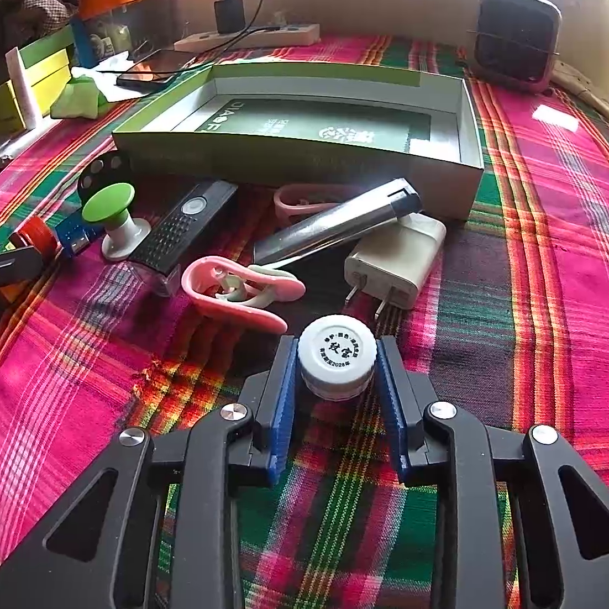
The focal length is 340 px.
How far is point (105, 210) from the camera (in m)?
0.146
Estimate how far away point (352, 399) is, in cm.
11.7
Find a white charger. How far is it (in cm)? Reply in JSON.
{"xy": [389, 266], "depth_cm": 13.4}
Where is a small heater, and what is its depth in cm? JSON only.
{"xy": [518, 26], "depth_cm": 29.1}
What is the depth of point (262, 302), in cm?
13.1
